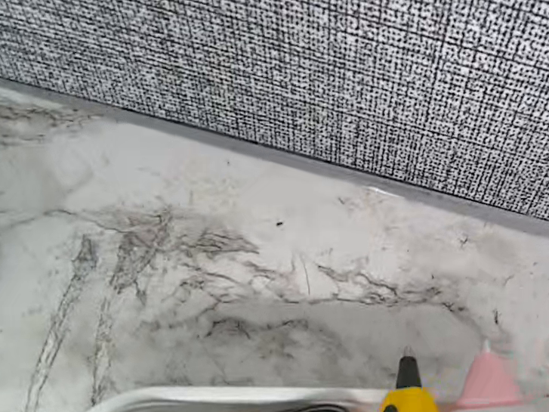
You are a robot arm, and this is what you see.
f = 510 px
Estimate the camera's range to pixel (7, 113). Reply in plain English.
The depth is 42.9 centimeters.
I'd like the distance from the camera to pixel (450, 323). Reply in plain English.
Pixel (450, 323) sits about 31.0 centimeters away.
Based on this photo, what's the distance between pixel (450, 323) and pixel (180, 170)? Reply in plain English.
I get 21.1 centimeters.
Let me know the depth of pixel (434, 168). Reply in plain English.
35.2 centimeters from the camera.
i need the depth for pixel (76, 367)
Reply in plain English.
I'd estimate 32.8 centimeters.
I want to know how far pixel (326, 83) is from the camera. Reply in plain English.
Roughly 34.0 centimeters.
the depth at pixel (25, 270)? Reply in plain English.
36.4 centimeters, roughly.
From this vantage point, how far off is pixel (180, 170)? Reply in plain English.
It's about 39.1 centimeters away.
